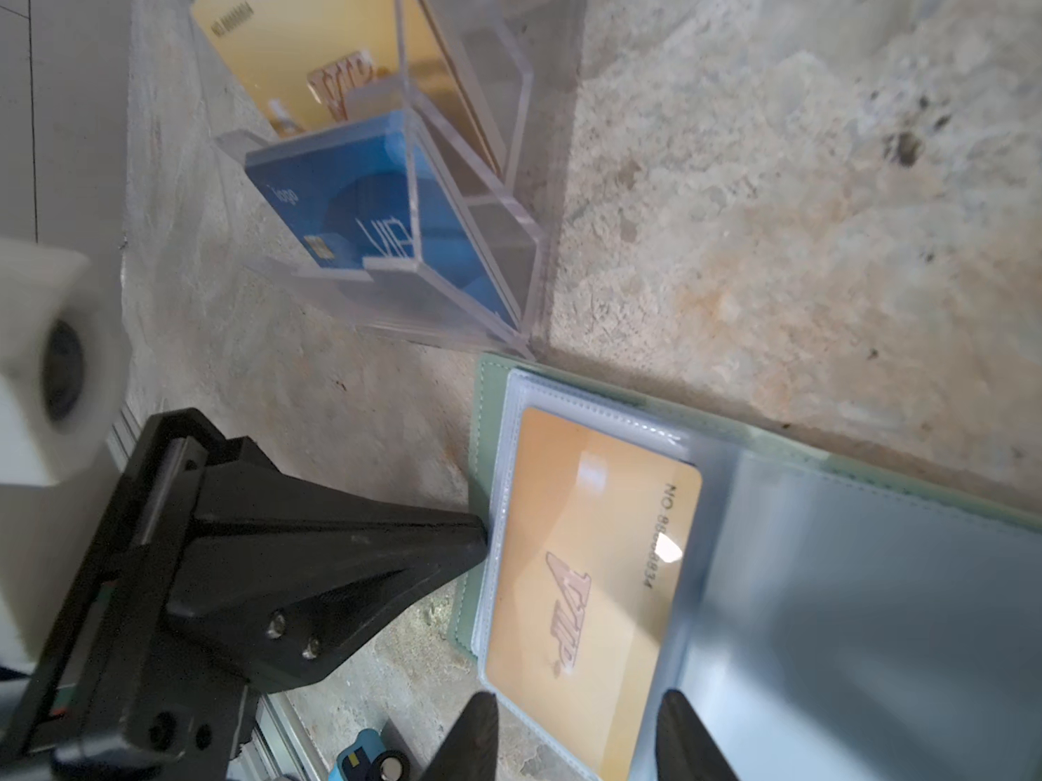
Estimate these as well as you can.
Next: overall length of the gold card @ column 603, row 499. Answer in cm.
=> About 8 cm.
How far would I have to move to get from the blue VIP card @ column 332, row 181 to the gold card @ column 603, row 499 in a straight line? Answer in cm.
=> About 11 cm.
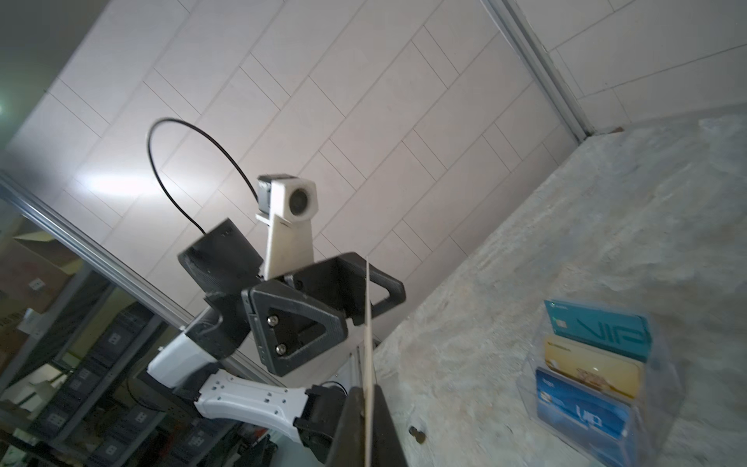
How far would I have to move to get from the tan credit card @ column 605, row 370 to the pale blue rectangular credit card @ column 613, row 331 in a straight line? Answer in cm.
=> About 4 cm.
